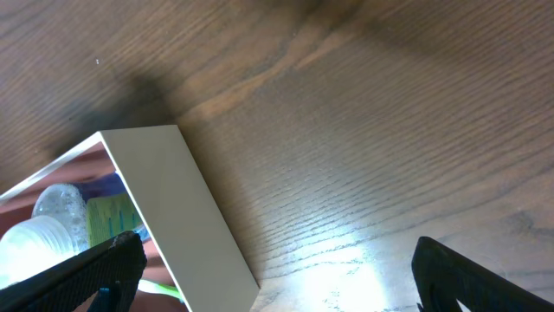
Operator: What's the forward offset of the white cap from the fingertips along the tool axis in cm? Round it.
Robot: 7
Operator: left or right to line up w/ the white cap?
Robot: left
